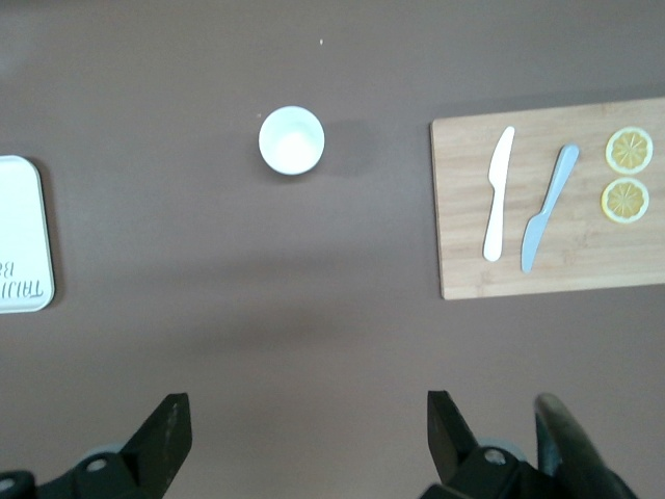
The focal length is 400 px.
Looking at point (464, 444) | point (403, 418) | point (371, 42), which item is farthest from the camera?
point (403, 418)

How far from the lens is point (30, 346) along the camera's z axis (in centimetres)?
58.8

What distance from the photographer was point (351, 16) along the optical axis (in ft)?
1.73

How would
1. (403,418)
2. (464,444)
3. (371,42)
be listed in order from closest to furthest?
1. (464,444)
2. (371,42)
3. (403,418)

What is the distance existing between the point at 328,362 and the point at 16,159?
1.711 feet

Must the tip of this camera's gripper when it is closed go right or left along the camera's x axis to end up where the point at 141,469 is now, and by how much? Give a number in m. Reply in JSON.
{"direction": "left", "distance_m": 0.044}

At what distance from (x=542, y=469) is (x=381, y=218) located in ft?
1.48

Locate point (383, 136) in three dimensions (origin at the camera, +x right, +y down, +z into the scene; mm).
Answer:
(65, -153, 538)

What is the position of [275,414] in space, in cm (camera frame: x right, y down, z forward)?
(-8.6, 23.6, 57.9)

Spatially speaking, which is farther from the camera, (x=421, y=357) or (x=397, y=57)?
(x=421, y=357)

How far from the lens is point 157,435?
0.12 m

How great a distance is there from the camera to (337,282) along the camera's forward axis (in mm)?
558

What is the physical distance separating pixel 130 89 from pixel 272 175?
229mm

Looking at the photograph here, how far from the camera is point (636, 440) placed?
1.829ft

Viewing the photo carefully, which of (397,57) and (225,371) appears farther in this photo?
(225,371)

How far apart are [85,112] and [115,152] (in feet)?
0.22

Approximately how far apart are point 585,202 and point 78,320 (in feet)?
2.37

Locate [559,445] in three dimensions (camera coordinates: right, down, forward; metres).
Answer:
(0.059, 0.051, 0.104)

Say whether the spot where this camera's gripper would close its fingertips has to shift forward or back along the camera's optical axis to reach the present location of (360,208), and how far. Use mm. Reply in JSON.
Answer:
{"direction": "forward", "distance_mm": 384}

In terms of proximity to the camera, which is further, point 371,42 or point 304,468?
point 304,468

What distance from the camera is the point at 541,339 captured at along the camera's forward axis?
0.55 m

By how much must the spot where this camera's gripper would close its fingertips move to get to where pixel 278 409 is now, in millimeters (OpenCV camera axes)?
(-70, 168, 415)

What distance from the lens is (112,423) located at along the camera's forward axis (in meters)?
0.59

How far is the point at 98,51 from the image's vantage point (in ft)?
1.79

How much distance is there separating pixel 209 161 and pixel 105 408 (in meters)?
0.40

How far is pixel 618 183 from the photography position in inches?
20.33

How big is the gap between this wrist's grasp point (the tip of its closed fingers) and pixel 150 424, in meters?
0.06
